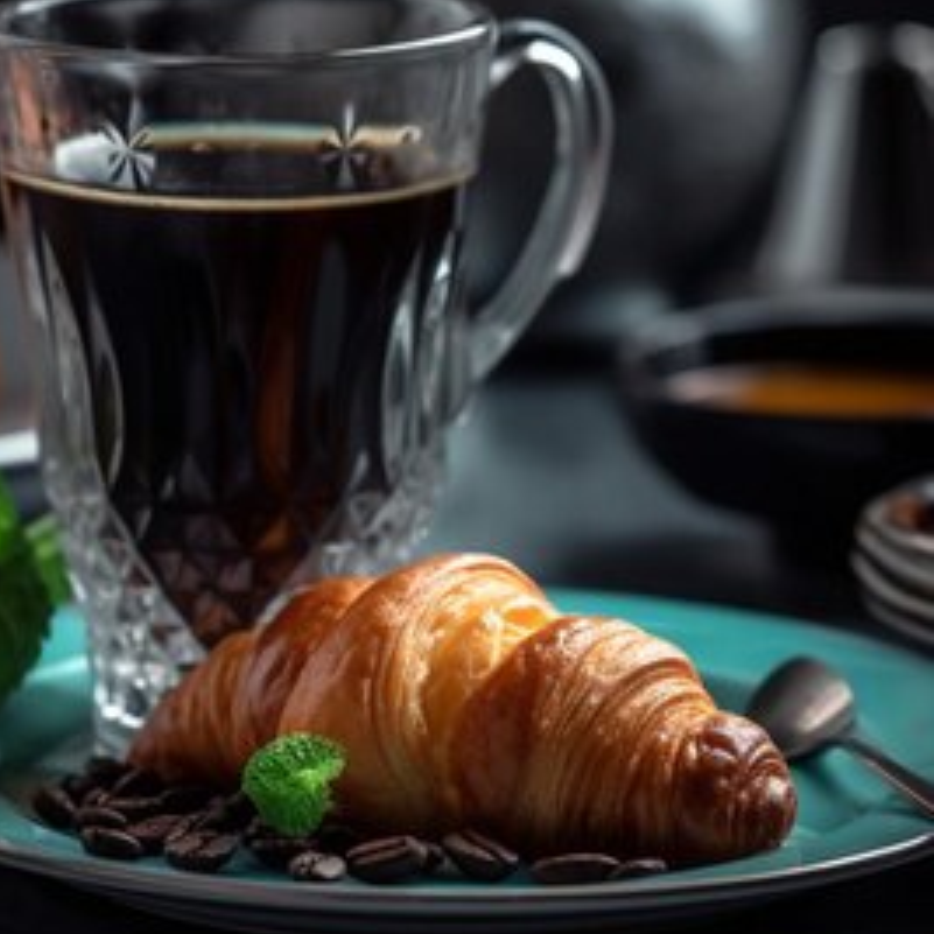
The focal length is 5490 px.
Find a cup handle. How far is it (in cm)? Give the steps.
Position in the image: (561, 190)
Edges: (480, 379), (571, 36)
Apparent span = √((571 - 480)² + (379 - 36)²) = 355 px
True span ≈ 6.1 cm
Distance from the camera = focal length · true span / apparent span = 5490 · 6.1 / 355 = 94.3 cm
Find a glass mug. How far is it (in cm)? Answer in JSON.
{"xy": [257, 281], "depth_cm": 87.5}
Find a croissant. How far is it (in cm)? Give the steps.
Position in the image: (487, 715)
Edges: (187, 673), (788, 778)
Apparent span = √((788 - 187)² + (778 - 673)²) = 610 px
True span ≈ 9.0 cm
Distance from the camera = focal length · true span / apparent span = 5490 · 9.0 / 610 = 81.0 cm
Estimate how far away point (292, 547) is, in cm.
89.1
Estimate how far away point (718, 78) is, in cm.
118.5
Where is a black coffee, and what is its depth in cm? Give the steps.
Position in the image: (246, 358)
Edges: (232, 627), (253, 145)
Apparent span = √((253 - 232)² + (627 - 145)²) = 482 px
True span ≈ 7.8 cm
Distance from the camera = focal length · true span / apparent span = 5490 · 7.8 / 482 = 88.8 cm
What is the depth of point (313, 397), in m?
0.885
